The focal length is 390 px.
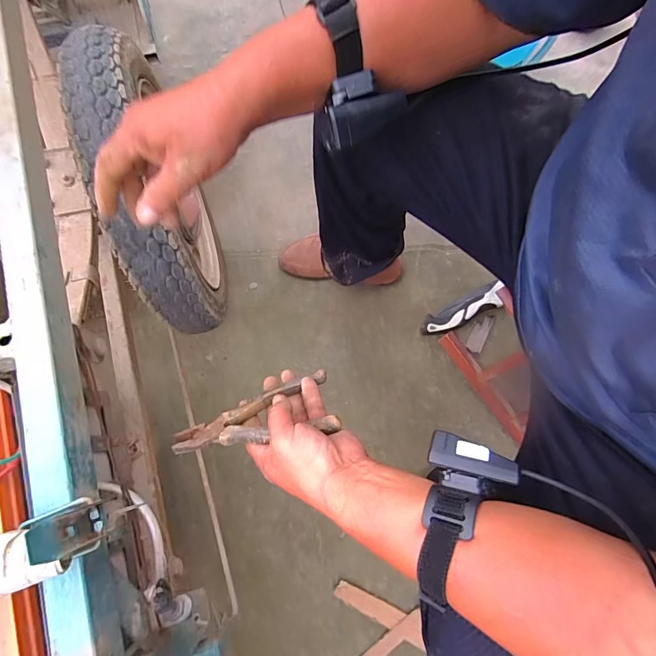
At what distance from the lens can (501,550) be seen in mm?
253

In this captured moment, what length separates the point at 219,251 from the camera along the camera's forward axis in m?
0.764

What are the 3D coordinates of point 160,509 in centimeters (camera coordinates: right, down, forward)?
(-20.8, 22.5, 48.3)

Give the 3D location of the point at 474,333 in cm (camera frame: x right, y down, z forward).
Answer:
(30.2, 1.0, 80.4)

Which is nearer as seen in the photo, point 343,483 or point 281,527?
point 343,483

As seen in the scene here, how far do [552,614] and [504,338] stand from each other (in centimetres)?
62.2

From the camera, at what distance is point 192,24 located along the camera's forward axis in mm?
994

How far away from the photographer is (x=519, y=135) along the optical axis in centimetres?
37.1

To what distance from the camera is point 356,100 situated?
291 mm

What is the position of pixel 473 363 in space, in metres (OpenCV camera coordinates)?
(0.292, 0.071, 0.782)

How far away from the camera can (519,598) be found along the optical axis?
9.31 inches

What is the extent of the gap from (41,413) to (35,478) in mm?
50

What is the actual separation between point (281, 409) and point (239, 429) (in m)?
0.051

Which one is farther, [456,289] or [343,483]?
[456,289]

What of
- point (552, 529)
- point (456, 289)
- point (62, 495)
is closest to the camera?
point (552, 529)

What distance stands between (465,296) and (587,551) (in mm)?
631

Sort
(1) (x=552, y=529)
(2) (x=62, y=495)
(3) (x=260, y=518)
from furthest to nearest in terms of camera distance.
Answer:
(3) (x=260, y=518) → (2) (x=62, y=495) → (1) (x=552, y=529)

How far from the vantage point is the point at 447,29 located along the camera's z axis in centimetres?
28.6

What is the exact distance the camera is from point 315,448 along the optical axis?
0.329m

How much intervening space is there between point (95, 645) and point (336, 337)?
595mm

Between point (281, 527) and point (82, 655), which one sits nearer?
point (82, 655)

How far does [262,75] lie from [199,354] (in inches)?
23.55

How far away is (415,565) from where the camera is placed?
281mm
